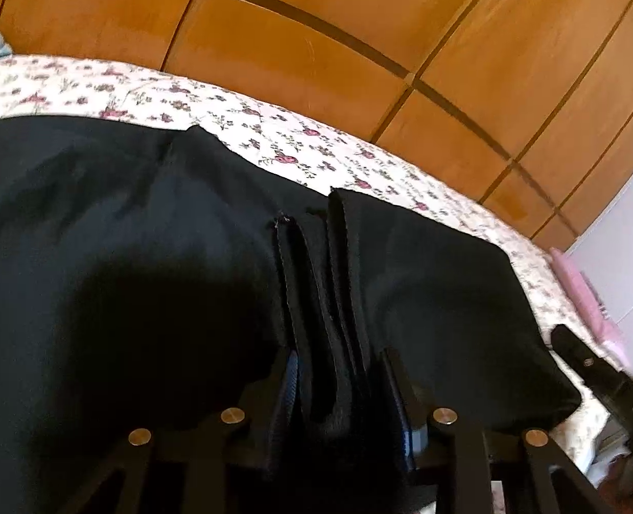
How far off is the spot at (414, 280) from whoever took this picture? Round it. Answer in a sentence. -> Its depth is about 19 centimeters.
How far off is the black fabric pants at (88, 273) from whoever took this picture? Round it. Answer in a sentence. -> Its depth is about 11 centimeters.
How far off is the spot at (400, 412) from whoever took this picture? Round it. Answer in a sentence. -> Its depth is about 7 centimeters.
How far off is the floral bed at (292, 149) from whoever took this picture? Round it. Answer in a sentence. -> Its depth is about 34 centimeters.
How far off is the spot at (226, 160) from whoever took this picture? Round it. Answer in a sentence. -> Its depth is about 19 centimeters.
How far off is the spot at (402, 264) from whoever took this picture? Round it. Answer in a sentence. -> Its depth is about 19 centimeters.
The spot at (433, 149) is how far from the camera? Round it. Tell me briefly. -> Maybe 59 centimeters.
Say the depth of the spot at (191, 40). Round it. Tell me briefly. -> About 36 centimeters from the camera.
